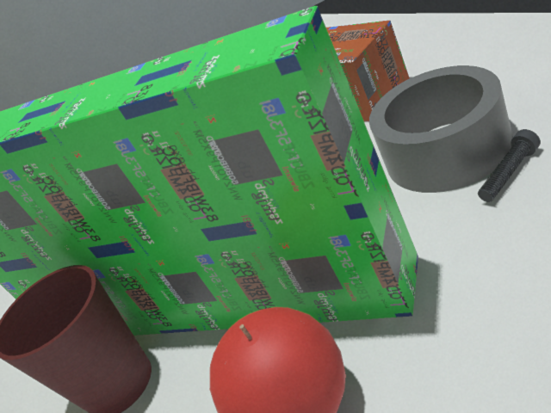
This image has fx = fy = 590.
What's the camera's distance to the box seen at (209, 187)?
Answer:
~0.334 metres.
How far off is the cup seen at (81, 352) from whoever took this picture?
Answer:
~0.371 metres.
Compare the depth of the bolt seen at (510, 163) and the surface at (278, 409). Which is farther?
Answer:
The bolt seen at (510, 163).
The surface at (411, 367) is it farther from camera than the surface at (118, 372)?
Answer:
No.
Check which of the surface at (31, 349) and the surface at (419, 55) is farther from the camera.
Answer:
The surface at (419, 55).
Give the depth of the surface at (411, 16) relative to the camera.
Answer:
~0.699 metres.
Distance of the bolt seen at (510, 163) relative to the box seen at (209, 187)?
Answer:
~0.220 metres.
